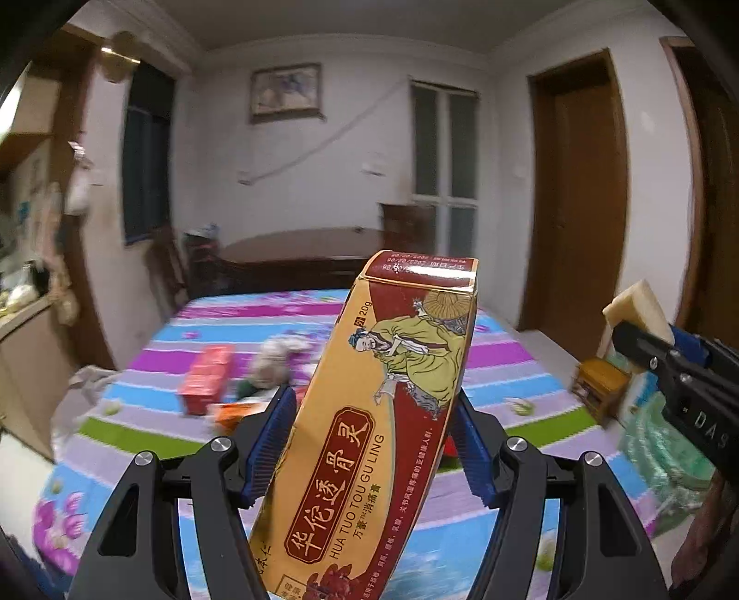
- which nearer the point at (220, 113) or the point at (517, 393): The point at (517, 393)
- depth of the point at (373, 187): 2.10 metres
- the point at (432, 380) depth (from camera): 0.10 metres
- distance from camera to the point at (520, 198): 1.85 metres
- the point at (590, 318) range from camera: 1.46 metres
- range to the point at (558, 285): 1.78 metres
